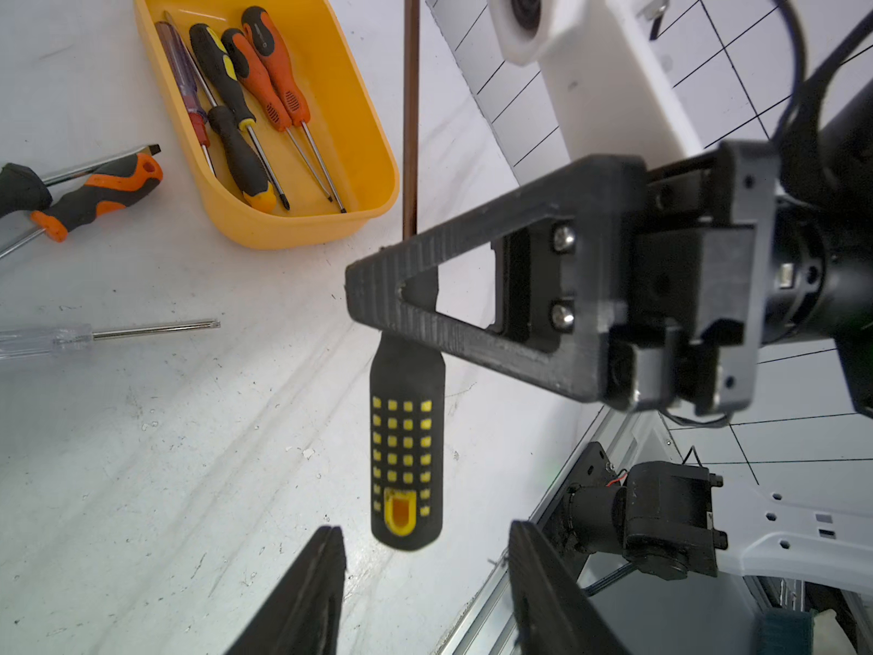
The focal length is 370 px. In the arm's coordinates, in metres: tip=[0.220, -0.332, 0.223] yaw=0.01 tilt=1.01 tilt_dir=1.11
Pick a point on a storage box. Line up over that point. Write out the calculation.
Storage box: at (272, 227)
Going straight down, the gripper lands at: (368, 529)
Error right in the image ≈ -0.020 m
Error up in the image ≈ 0.172 m
Image right, in the arm's axes = (cos(yaw), sin(yaw)) = (cos(0.01), sin(0.01)) = (1.000, 0.010)
Image up, in the arm's axes = (-sin(yaw), cos(yaw)) = (-0.010, 1.000)
Move = error right × image right + error up × image up = -0.020 × (1.000, 0.010) + 0.172 × (-0.010, 1.000) = (-0.022, 0.172) m
New position = tip + move = (0.220, -0.332) + (-0.022, 0.172) = (0.198, -0.160) m
Length of the move = √((-0.022)² + 0.172²) = 0.173 m
Lined up to begin with (within 0.02 m)? 0.173 ≥ 0.02, so no
